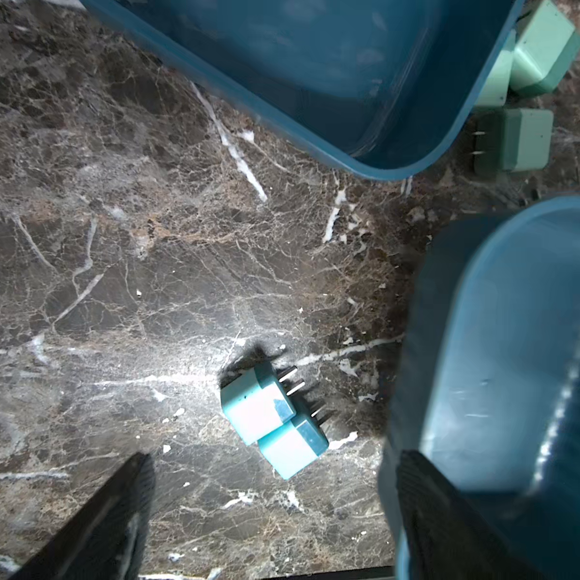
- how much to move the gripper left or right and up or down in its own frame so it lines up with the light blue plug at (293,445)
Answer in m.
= 0.016 to the right and 0.127 down
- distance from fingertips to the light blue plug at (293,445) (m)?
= 0.167
